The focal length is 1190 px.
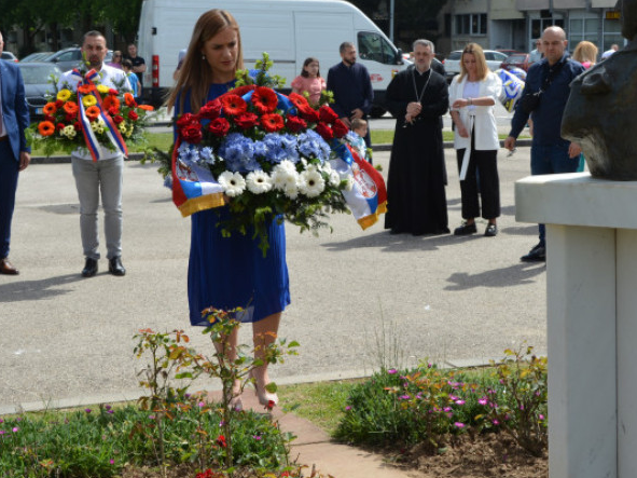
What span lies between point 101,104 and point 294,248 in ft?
8.46

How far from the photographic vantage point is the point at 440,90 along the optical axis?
1296 cm

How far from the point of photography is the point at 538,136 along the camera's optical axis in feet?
36.4

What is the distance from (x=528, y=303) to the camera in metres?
9.08

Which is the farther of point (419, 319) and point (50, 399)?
point (419, 319)

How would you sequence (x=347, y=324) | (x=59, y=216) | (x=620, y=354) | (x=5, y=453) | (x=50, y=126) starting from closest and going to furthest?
(x=620, y=354) < (x=5, y=453) < (x=347, y=324) < (x=50, y=126) < (x=59, y=216)

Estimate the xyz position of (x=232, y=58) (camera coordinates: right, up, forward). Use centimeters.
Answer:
(-44, 91, 602)

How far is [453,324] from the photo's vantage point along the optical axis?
8.40m

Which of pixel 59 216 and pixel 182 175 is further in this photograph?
pixel 59 216

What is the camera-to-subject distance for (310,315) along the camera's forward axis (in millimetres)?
8763

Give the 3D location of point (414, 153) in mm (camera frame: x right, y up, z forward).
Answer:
(1040, 923, 12866)

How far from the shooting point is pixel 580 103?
139 inches

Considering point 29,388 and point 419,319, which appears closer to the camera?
point 29,388

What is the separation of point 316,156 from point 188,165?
24.8 inches

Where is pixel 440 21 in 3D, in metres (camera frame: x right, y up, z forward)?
(7.62, 13.61, 74.02)

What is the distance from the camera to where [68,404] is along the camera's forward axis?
631 cm

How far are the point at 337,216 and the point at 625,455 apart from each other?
11164 millimetres

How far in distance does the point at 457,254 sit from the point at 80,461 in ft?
23.6

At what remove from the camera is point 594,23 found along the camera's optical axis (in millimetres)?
62248

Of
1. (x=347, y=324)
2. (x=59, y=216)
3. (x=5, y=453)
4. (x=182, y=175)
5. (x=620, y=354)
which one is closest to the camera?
(x=620, y=354)

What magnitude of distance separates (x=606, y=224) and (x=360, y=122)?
7957 mm

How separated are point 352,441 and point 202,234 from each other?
127cm

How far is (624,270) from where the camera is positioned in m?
3.51
